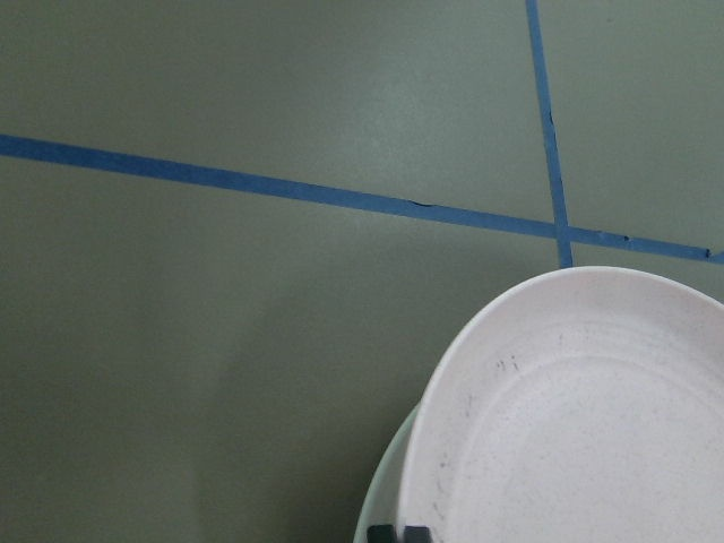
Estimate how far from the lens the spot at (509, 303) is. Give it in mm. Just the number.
207
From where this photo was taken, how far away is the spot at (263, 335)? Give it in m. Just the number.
0.245
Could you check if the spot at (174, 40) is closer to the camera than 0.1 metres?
No.
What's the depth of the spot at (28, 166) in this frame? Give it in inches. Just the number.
9.0
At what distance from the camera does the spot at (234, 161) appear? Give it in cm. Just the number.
26.3
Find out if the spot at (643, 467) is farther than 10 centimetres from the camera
Yes.
